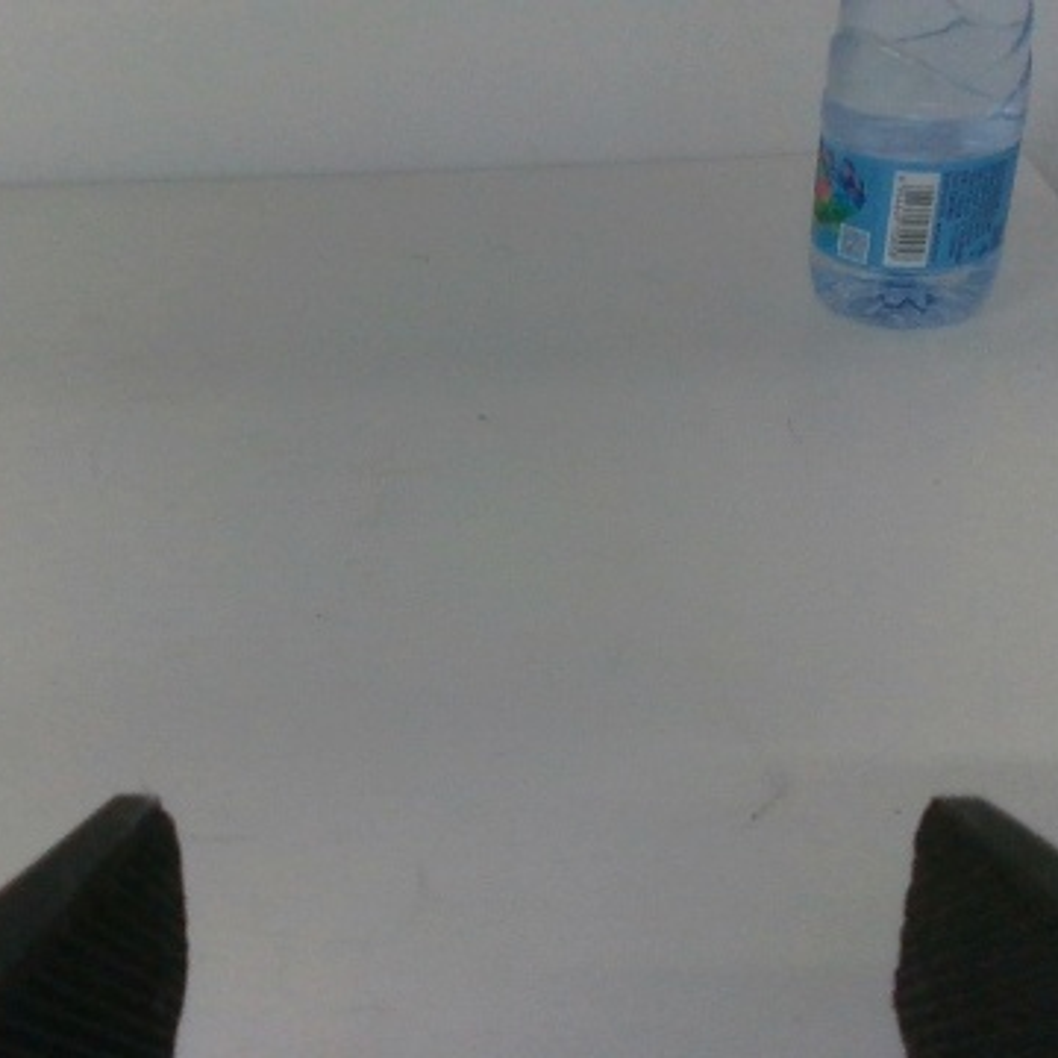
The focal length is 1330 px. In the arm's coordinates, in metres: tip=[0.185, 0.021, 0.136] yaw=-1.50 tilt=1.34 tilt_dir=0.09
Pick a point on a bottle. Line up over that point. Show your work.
Bottle: pixel (930, 57)
Going straight down, the gripper lands: below the image
Offset right in the image ≈ 0.133 m
Offset up in the image ≈ 0.352 m
Image right, in the arm's axes = (cos(yaw), sin(yaw)) = (cos(-1.50), sin(-1.50)) = (0.071, -0.997)
Image up, in the arm's axes = (-sin(yaw), cos(yaw)) = (0.997, 0.071)
Move = offset right × image right + offset up × image up = 0.133 × (0.071, -0.997) + 0.352 × (0.997, 0.071) = (0.360, -0.108) m
Target = tip + move = (0.185, 0.021) + (0.360, -0.108) = (0.545, -0.087) m
Length of the move = √(0.360² + (-0.108)²) = 0.376 m
Lined up already (within 0.02 m)? 0.376 ≥ 0.02, so no
